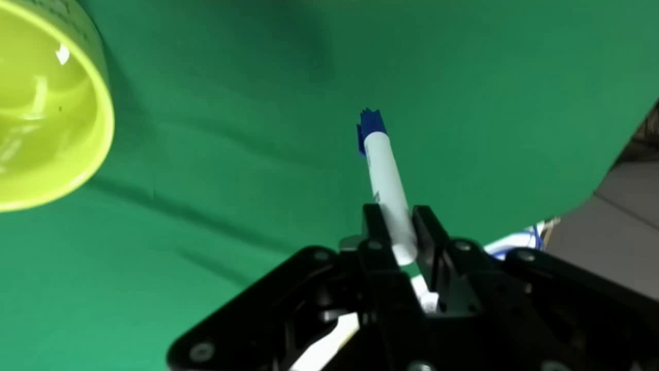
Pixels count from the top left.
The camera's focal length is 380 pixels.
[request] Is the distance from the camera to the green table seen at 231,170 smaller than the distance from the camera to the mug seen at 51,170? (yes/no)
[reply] No
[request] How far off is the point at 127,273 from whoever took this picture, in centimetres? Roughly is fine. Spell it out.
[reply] Thirty-one centimetres
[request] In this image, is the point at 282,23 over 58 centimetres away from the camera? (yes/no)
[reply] No
